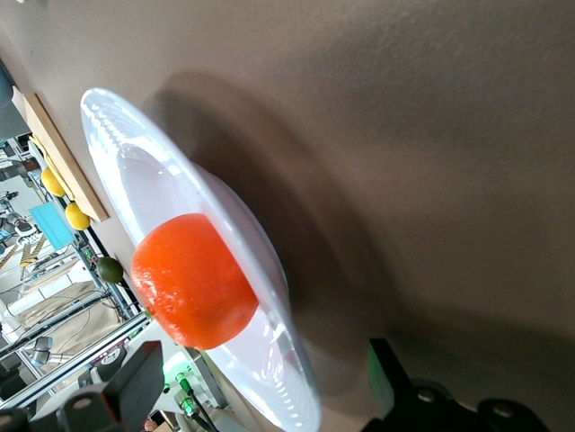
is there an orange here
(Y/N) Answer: Y
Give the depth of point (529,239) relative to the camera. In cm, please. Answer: 7.8cm
